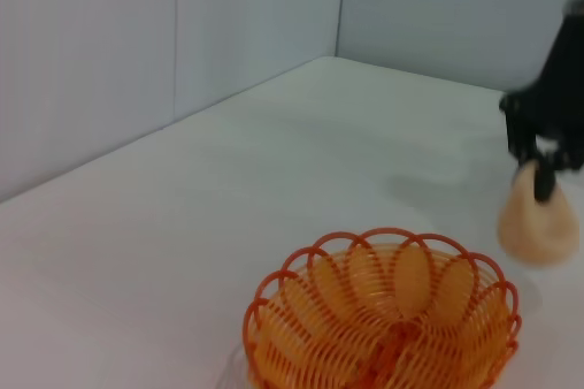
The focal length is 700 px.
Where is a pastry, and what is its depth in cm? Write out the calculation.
Location: (542, 223)
Opposite edges: (509, 255), (563, 192)
Span in pixels = √((563 − 509)² + (255 − 192)²) = 83 px
Physical span ≈ 5.9 cm
Depth = focal length × physical span ÷ span in pixels = 700 × 5.9 ÷ 83 = 49.8 cm
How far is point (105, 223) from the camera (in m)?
0.51
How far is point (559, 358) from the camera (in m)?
0.43
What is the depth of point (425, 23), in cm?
97.0
